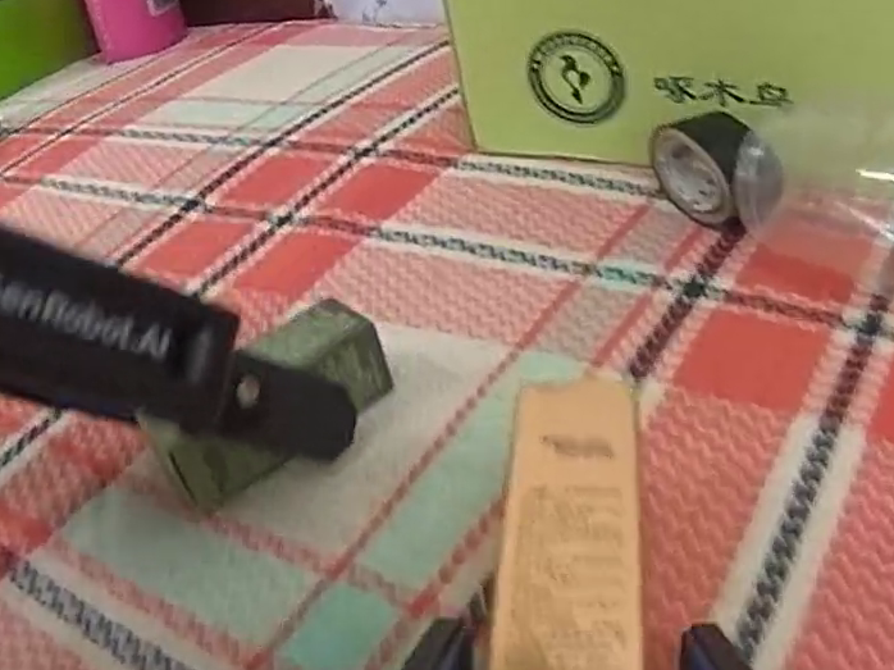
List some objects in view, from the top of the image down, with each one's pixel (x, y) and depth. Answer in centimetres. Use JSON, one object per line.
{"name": "black tape roll", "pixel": [694, 160], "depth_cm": 28.0}
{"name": "small green box", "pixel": [327, 338], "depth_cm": 22.2}

